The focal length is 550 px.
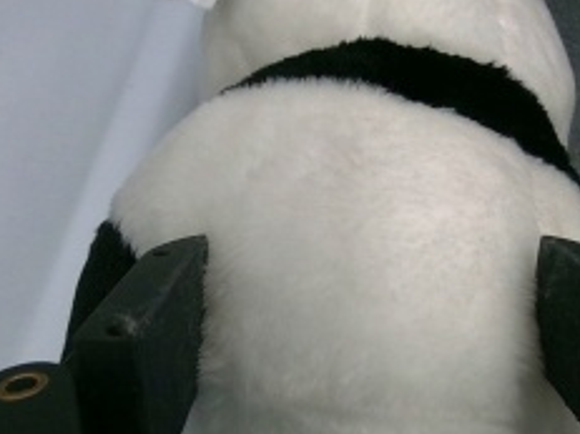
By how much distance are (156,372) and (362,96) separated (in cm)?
9.0

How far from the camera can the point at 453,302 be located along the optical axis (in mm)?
90

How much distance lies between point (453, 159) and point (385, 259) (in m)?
0.04

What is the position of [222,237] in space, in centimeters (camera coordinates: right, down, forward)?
(-1.3, 0.4, 10.9)

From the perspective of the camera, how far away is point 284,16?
170 millimetres

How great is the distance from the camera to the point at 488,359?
88mm

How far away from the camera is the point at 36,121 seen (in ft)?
0.90

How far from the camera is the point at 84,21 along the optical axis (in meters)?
0.30

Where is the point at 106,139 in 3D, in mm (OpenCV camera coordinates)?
(-87, -37, 268)

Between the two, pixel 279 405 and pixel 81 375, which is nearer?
pixel 81 375

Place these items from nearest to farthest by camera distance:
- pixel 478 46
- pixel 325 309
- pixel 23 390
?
pixel 23 390, pixel 325 309, pixel 478 46

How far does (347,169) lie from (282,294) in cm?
3.5

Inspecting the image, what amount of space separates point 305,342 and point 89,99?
21.5cm

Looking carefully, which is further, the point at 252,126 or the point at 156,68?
the point at 156,68

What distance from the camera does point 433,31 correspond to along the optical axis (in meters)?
0.16

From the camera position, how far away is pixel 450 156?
11.9 centimetres

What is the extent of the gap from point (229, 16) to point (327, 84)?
5.7cm

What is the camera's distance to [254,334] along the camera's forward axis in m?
0.10

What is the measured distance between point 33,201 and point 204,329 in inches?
7.27

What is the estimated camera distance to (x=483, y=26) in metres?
0.16

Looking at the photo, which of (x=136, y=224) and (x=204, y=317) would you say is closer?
(x=204, y=317)

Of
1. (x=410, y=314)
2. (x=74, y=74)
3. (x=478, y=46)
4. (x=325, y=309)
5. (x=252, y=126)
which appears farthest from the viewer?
(x=74, y=74)

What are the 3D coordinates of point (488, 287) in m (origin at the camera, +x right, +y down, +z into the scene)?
(0.035, 0.012, 0.092)
